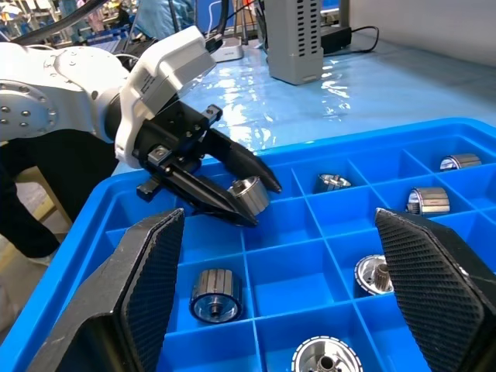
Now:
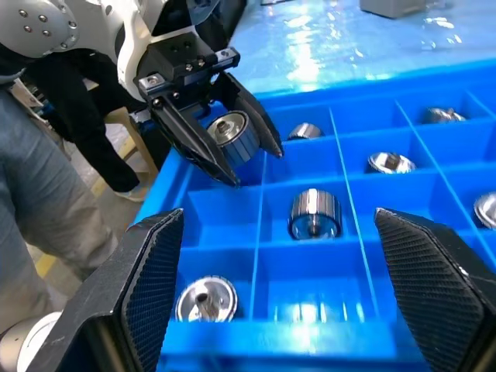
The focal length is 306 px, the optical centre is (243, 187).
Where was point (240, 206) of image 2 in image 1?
hidden
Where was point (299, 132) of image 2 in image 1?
hidden
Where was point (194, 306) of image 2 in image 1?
out of view
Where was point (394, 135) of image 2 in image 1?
[289, 204]
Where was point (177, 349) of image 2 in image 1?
out of view
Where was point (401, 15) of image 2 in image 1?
[302, 82]
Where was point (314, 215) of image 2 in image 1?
[215, 294]
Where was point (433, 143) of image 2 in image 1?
[324, 209]
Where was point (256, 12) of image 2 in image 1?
hidden
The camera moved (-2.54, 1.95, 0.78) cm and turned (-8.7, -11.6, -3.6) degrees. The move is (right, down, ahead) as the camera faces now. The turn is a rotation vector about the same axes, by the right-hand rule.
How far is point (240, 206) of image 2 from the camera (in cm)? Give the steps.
Same point in image 1: hidden, so can't triangulate
Estimated depth ~ 21.3 cm
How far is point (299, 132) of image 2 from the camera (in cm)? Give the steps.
Same point in image 1: hidden, so can't triangulate
Estimated depth ~ 24.4 cm
